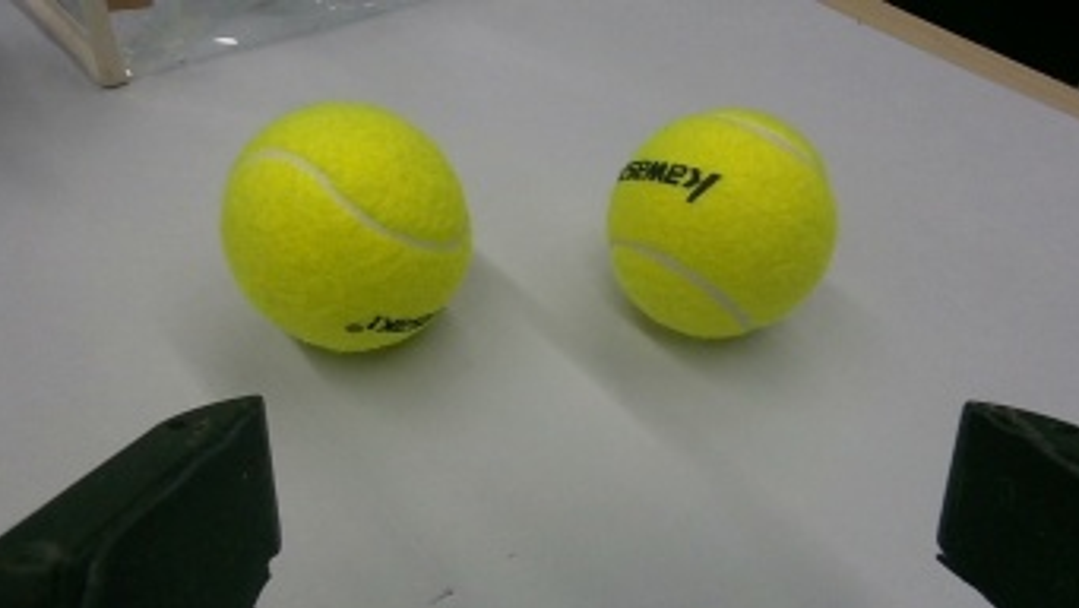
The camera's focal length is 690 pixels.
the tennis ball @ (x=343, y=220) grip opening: 60 mm
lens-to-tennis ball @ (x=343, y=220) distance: 161 mm
